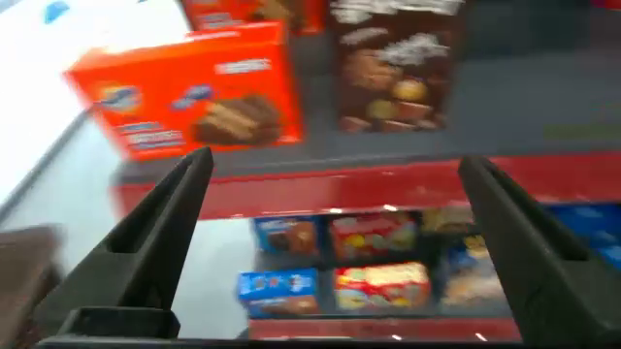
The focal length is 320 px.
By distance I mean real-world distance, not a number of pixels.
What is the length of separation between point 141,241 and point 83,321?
0.083ft

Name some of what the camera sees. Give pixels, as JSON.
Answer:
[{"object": "brown box", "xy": [394, 67]}]

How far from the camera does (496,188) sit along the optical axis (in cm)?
9.9

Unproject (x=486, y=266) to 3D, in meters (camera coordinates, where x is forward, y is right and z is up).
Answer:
(0.396, 0.219, -0.110)

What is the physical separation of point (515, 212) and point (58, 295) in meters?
0.113

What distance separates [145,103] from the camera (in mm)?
221

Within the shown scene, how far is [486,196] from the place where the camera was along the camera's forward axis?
10.3 centimetres

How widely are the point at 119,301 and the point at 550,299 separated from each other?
0.096m

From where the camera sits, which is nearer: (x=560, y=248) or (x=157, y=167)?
(x=560, y=248)

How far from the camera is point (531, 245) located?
0.081 m

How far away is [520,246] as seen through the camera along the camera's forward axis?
0.085 metres

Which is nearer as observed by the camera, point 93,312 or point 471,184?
point 93,312

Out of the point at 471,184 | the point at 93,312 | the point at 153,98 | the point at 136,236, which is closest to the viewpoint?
the point at 93,312

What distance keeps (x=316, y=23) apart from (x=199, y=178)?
295 mm

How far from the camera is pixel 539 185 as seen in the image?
0.194 metres

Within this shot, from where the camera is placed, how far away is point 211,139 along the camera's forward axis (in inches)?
9.01

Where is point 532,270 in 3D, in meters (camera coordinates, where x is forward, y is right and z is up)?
(0.081, 0.056, -0.024)

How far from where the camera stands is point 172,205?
0.090 metres
